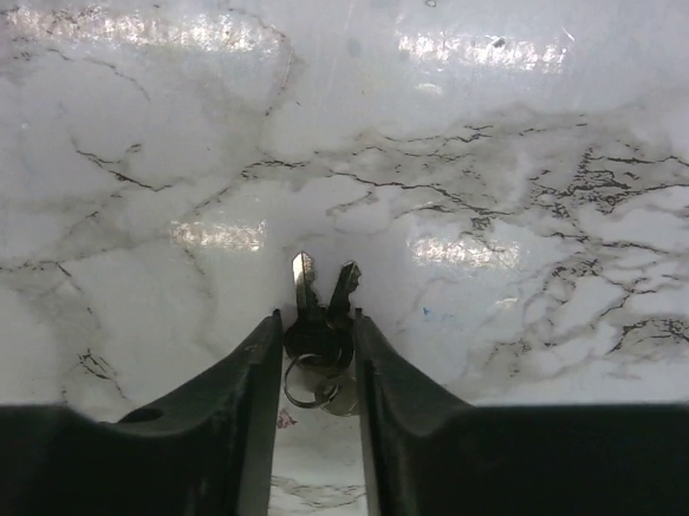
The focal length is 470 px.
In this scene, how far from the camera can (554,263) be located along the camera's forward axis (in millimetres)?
144

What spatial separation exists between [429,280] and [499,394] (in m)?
0.05

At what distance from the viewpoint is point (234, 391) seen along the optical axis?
0.09 metres

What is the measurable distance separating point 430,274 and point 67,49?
4.80 inches

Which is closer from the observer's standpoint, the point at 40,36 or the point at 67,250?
the point at 40,36

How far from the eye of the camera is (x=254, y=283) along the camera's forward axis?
0.15m

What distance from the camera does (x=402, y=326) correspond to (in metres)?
0.15

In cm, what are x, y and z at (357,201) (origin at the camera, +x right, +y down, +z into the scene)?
(0.4, -1.7, 13.9)

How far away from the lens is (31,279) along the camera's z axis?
0.15 m

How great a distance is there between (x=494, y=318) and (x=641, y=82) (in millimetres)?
78

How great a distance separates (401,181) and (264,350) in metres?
0.06

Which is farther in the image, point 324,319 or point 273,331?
point 324,319

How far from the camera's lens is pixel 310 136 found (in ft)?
0.43

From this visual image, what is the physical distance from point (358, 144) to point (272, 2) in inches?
1.69

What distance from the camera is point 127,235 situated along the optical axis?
0.14 m

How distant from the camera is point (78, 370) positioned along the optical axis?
6.27 inches

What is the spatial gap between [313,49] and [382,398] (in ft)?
0.30

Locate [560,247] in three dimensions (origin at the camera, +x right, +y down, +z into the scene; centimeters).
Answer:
(6.6, -0.3, 14.2)

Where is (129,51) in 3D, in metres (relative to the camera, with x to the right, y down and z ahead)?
(-0.059, -0.056, 0.126)

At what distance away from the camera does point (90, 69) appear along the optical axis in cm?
12.7
